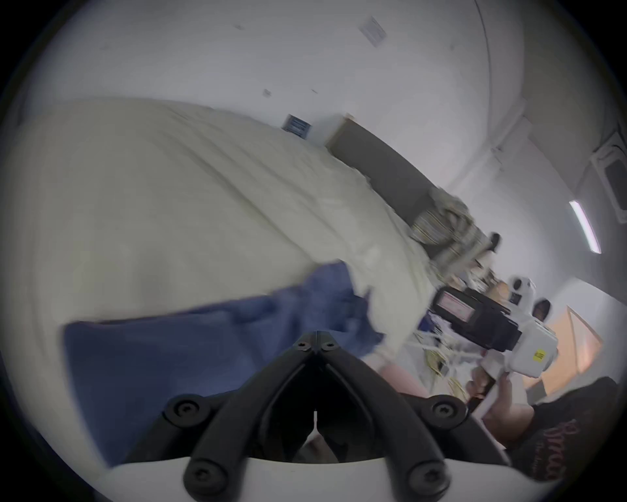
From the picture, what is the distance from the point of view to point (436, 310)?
17.1 centimetres

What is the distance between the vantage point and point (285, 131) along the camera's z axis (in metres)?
0.982

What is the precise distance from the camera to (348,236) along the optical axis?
1.688 feet

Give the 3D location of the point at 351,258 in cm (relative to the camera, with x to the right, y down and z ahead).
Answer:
(9.3, 1.6, 45.2)

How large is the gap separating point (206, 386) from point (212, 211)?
0.846ft

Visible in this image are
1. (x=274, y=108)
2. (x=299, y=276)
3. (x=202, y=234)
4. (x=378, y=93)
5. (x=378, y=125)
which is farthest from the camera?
(x=378, y=125)

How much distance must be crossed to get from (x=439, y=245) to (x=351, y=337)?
0.764 metres

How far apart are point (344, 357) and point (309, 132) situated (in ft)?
4.576

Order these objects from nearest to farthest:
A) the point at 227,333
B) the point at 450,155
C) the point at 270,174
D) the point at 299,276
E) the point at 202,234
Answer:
1. the point at 227,333
2. the point at 202,234
3. the point at 299,276
4. the point at 270,174
5. the point at 450,155

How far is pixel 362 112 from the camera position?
117.3 cm

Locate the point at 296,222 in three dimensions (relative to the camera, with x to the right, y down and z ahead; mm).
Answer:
(-39, -64, 405)

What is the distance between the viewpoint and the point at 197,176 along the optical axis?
303 millimetres

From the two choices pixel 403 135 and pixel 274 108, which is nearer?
pixel 274 108

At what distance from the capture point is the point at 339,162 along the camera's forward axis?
3.506 feet

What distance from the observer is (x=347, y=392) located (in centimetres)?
5.8

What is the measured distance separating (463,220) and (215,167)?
949 millimetres

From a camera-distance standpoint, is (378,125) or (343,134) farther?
(378,125)

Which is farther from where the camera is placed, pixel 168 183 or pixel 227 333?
pixel 168 183

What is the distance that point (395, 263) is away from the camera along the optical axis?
600 millimetres

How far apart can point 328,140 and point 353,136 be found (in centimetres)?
23.3

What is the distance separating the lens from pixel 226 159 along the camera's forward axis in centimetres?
39.6

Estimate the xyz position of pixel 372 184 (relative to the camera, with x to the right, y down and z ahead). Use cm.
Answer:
(33.9, -39.4, 100.7)

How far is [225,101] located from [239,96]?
79 millimetres
